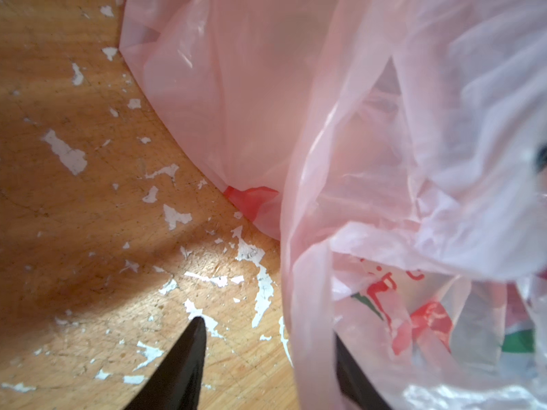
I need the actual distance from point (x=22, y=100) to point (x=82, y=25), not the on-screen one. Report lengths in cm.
4.0
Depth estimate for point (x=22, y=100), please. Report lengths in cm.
8.5
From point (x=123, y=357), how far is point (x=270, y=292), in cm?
9.6
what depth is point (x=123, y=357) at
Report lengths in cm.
11.8
